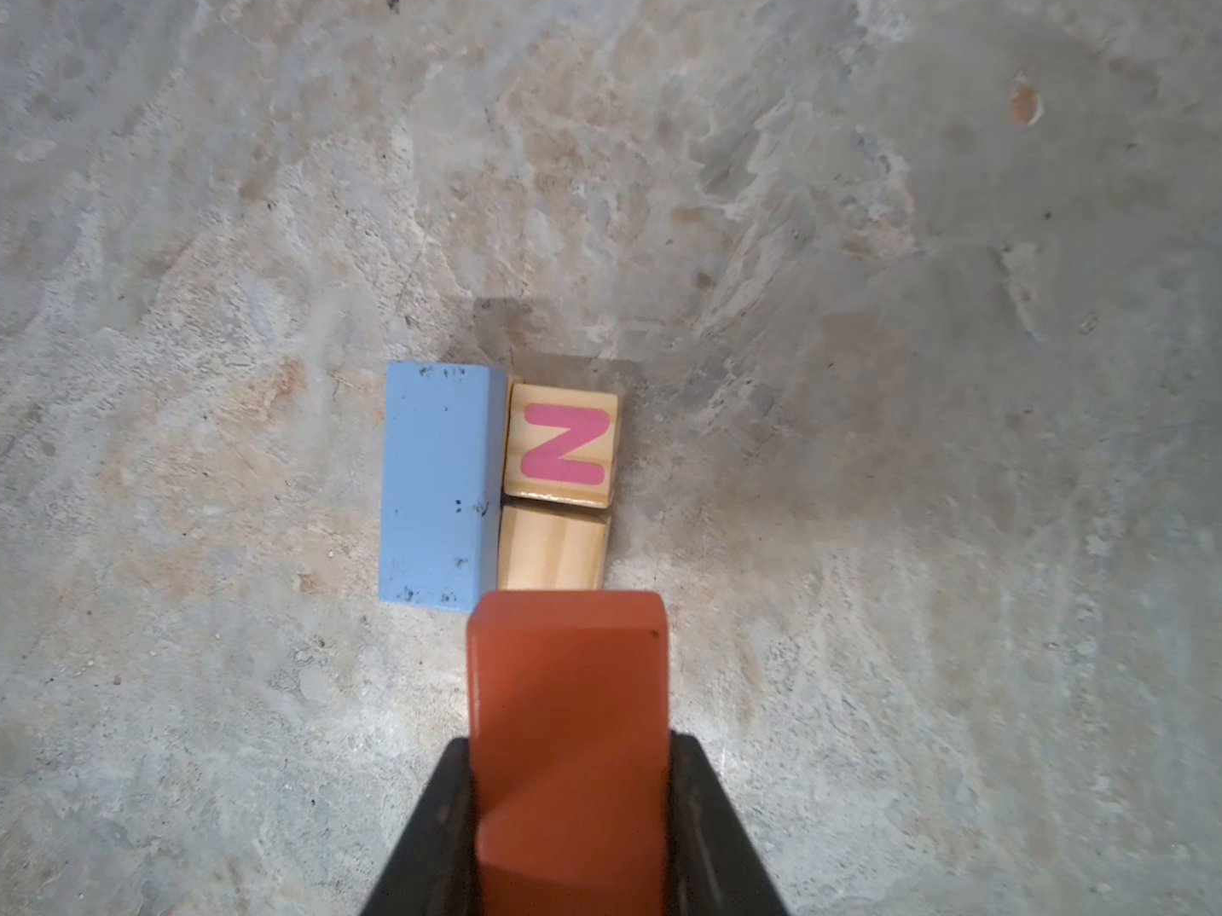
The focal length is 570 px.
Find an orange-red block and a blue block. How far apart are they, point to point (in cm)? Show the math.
Orange-red block: pixel (571, 671), depth ≈ 8.0 cm
Blue block: pixel (437, 482), depth ≈ 15.0 cm
Offset across the image ≈ 4.1 cm
Depth offset = 15.0 - 8.0 = 7.0 cm
Distance = √(offset across the image² + depth offset²) = √(4.1² + 7.0²) = 8.1 cm
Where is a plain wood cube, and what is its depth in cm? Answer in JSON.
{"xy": [552, 547], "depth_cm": 16.1}
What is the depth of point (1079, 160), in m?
0.144
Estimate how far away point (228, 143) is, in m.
0.188
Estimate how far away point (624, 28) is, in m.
0.162
